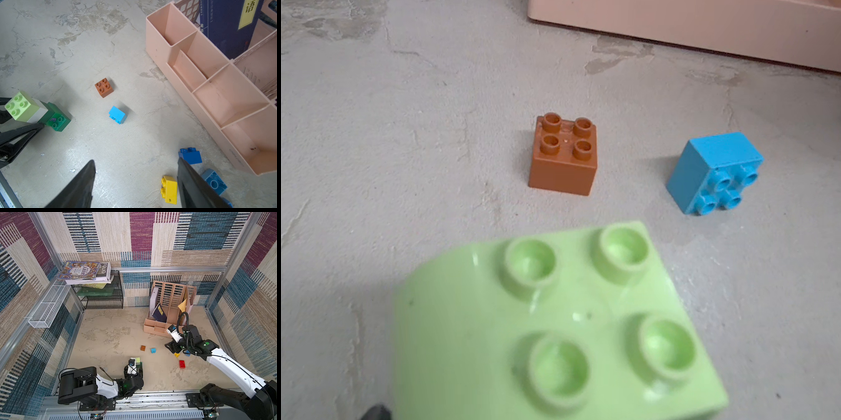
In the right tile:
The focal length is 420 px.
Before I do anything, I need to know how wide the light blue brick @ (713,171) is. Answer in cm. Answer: 3.5 centimetres.
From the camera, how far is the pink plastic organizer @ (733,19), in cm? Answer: 28.6 centimetres.
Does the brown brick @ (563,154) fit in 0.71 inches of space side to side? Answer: No.
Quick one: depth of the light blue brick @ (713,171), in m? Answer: 0.186 metres.
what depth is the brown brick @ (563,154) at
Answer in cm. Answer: 19.3 centimetres.
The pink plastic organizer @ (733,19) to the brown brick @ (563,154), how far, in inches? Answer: 7.1 inches.
